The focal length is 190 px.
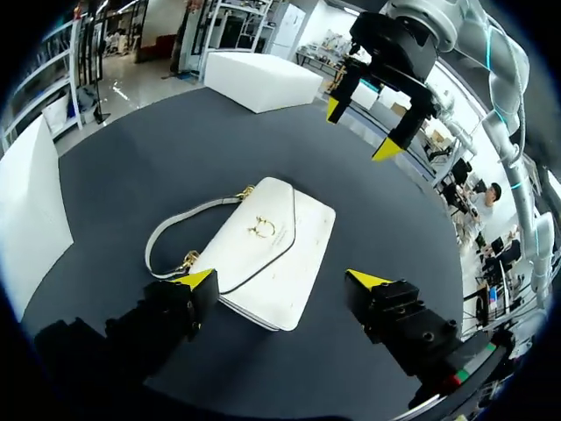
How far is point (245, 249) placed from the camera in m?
0.210

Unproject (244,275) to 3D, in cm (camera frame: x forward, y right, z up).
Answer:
(19.0, -3.8, -7.2)

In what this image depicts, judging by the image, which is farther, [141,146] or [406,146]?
[141,146]

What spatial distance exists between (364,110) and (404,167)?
70.2 cm

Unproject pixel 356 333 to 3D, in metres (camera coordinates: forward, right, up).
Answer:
(0.238, 0.126, -0.207)

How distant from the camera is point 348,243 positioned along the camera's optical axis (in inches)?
13.57

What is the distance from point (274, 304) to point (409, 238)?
45.2cm

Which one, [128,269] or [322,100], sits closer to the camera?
[128,269]

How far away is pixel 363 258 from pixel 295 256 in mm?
188

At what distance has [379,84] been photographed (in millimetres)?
166

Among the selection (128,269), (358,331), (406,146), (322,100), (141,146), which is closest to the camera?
(406,146)

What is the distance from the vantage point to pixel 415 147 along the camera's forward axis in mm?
1231

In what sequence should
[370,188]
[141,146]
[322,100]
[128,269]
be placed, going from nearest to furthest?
[128,269], [141,146], [370,188], [322,100]

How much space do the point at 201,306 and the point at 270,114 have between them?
599mm

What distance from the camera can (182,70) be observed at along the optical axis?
7.875 feet

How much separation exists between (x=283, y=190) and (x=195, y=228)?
0.488ft

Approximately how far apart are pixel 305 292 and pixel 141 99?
325.7 centimetres

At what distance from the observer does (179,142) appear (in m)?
0.353

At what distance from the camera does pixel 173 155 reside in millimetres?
326

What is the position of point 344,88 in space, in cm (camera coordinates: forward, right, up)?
(20.6, 8.8, 16.6)

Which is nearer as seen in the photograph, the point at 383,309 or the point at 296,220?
the point at 383,309

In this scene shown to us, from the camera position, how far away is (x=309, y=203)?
0.286 m

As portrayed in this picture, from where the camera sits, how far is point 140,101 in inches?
72.42
